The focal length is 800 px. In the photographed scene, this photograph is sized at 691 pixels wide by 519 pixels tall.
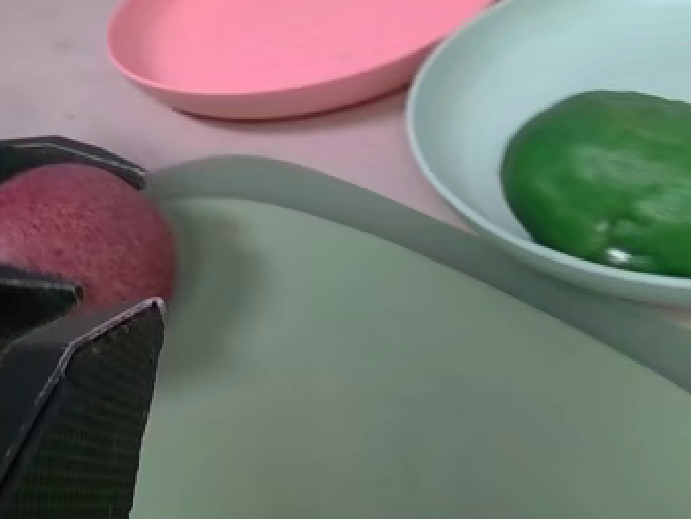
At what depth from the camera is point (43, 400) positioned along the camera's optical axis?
6.9cm

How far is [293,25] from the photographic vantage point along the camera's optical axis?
1.321 feet

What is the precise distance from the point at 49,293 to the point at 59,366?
0.135m

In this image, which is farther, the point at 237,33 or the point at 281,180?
the point at 237,33

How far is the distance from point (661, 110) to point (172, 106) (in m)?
0.215

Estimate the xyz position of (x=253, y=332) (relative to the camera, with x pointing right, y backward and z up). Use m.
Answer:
(-0.028, -0.247, -0.023)

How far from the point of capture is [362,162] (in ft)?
0.980

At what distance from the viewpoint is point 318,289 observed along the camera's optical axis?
0.833 feet

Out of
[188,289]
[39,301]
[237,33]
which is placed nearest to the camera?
[39,301]

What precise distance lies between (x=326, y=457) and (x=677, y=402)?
0.089 meters

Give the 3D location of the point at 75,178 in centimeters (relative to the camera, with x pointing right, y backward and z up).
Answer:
(-7.9, -23.5, 2.4)

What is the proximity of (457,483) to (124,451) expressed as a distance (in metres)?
0.123

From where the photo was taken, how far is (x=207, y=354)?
24.5 cm

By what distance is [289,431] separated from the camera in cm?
21.7

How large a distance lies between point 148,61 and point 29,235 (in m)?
0.202

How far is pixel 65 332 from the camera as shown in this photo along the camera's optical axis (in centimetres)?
8.2

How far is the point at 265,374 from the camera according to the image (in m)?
0.234

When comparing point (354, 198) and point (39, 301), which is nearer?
point (39, 301)

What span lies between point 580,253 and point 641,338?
0.027m

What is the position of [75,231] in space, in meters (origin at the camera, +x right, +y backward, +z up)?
(-0.074, -0.220, 0.008)

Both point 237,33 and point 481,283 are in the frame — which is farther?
point 237,33

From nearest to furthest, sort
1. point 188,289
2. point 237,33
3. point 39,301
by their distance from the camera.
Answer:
point 39,301 → point 188,289 → point 237,33

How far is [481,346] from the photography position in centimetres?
22.1
